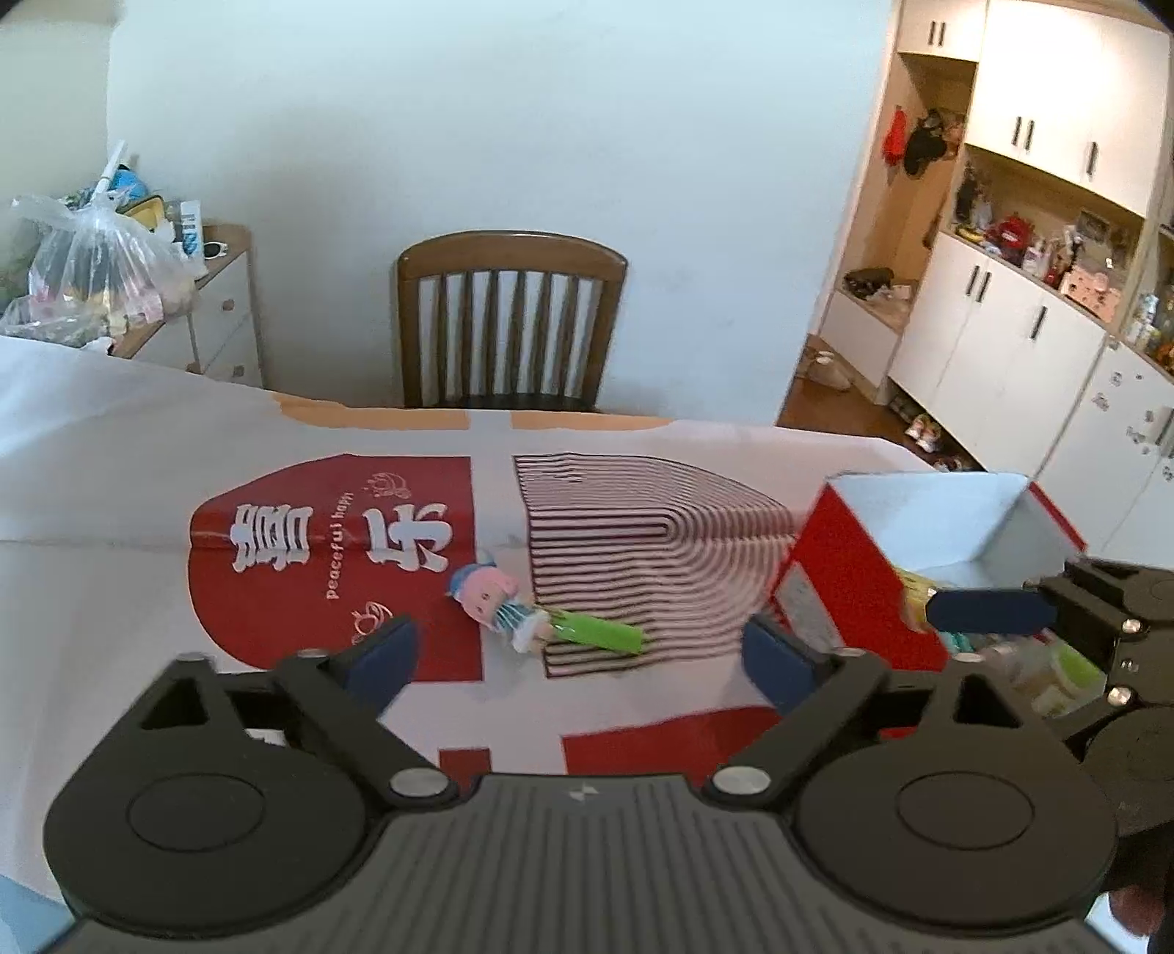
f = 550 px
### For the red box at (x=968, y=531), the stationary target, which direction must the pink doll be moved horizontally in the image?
Right

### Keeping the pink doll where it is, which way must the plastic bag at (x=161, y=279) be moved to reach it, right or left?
Right

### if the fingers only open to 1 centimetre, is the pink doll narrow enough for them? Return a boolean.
False

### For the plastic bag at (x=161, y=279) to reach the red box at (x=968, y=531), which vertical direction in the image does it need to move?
Down

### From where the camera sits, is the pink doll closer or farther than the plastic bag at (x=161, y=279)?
Closer

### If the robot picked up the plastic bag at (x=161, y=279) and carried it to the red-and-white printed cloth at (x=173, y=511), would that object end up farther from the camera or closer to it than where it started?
Closer

